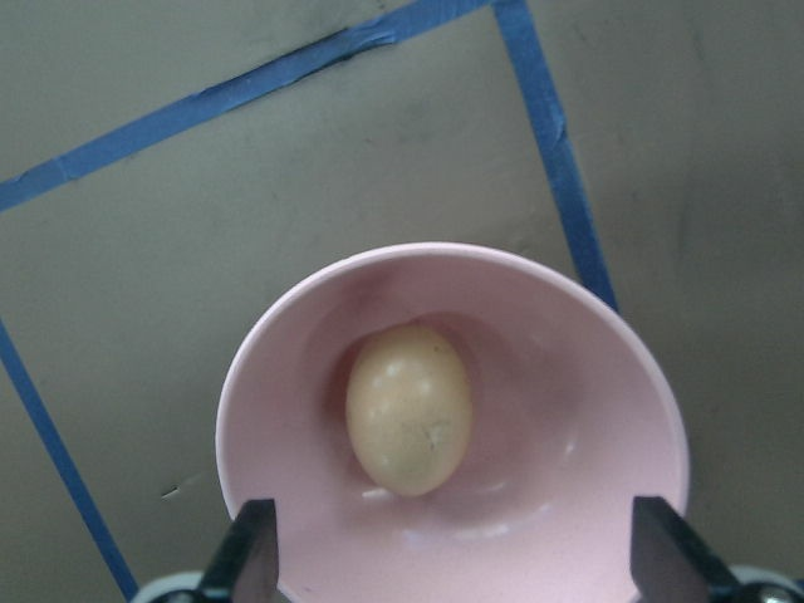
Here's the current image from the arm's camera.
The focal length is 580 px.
**Looking at the gripper, is the egg located at (408, 396) off to its left or its right? Use a full sentence.**
To line up with the egg located at (408, 396), the gripper must shift left.

**Along the gripper frame's vertical axis, how far is the egg located at (408, 396) from where the gripper points? Use a full sentence.**
In the gripper's own frame, the egg located at (408, 396)'s up/down displacement from the approach line is 2.5 centimetres up.

**Range to the egg located at (408, 396)? Use a full sentence.**
In camera coordinates, the egg located at (408, 396) has a depth of 18.7 centimetres.

